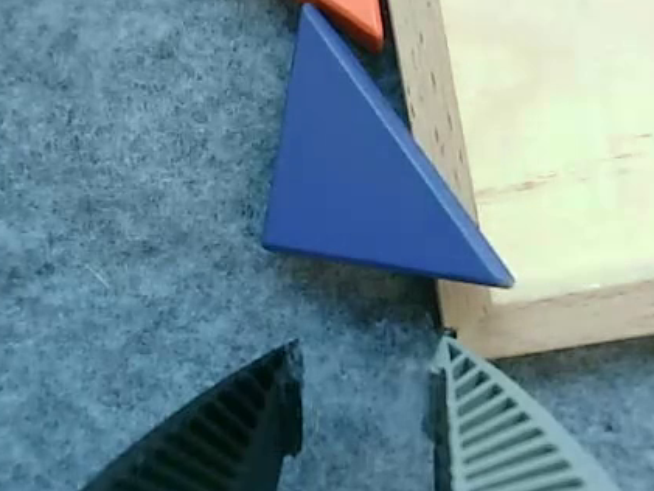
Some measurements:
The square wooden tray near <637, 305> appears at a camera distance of 12cm.
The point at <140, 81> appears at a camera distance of 15cm.
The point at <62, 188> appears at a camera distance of 14cm.
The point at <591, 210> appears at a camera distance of 13cm.
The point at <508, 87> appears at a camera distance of 14cm.
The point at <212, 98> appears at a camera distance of 14cm.
